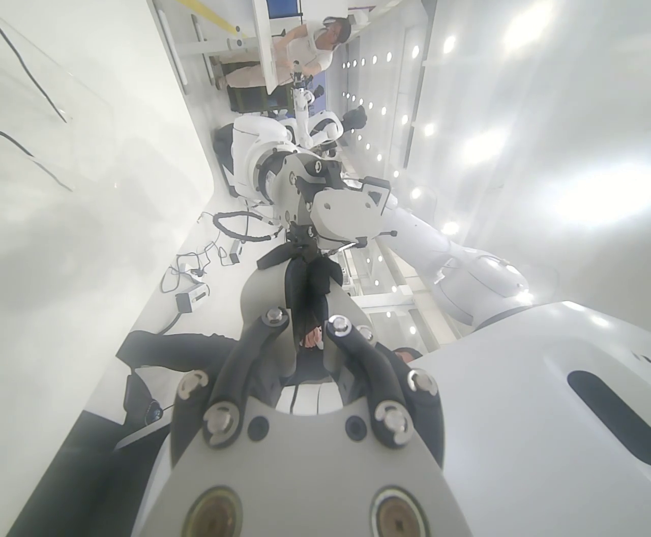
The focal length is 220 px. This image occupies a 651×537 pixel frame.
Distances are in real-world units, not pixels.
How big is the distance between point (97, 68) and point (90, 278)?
25.6 centimetres

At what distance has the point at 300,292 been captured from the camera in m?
0.134

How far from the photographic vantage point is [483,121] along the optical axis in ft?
12.284

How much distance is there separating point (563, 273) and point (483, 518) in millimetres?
4538

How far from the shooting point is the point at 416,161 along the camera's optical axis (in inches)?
200.51

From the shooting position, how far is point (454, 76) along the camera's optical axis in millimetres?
4041

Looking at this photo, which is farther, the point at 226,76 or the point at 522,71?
the point at 522,71

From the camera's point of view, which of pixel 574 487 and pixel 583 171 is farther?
pixel 583 171

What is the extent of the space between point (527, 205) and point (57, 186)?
4.786 metres

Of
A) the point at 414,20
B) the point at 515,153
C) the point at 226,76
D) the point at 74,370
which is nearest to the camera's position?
the point at 74,370

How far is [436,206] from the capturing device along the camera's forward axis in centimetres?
482.2

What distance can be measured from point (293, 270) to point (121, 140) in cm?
33.8

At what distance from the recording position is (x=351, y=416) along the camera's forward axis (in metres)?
0.064

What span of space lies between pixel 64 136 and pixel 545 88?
4873 millimetres

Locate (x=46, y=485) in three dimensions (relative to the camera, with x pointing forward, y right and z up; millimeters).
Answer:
(343, -404, -332)

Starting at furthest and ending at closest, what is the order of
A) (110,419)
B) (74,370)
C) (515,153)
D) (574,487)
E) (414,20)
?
(414,20), (515,153), (110,419), (74,370), (574,487)

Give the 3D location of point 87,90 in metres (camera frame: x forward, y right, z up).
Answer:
(0.260, -0.258, 0.201)

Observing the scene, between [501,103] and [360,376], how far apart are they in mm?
5132

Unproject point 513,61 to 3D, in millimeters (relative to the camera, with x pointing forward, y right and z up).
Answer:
(3255, 2885, 2948)

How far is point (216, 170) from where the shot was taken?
7.217 ft

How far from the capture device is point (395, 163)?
5522mm

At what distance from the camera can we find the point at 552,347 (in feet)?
0.808

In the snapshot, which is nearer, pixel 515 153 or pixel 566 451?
pixel 566 451
